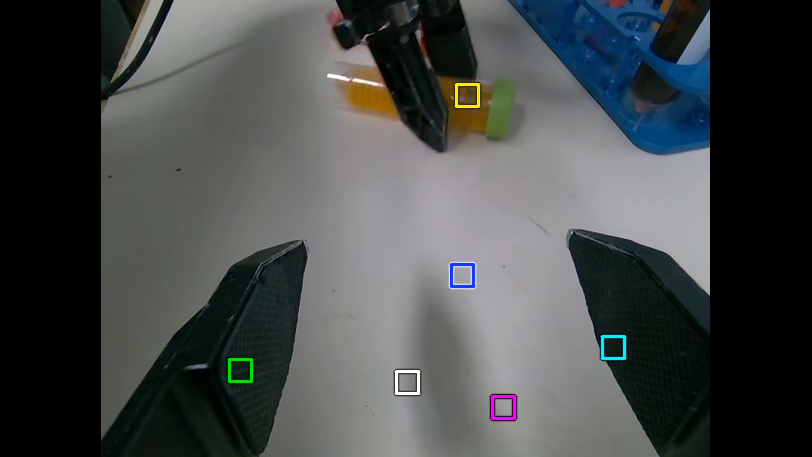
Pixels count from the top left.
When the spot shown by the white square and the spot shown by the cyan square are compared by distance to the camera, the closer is the spot shown by the cyan square.
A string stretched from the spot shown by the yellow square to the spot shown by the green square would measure 19.1 centimetres.
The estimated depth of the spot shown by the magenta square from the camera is 13.2 centimetres.
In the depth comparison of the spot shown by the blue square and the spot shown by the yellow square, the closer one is the spot shown by the blue square.
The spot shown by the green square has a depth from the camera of 6.2 centimetres.
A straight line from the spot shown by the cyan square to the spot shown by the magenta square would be 6.4 centimetres long.
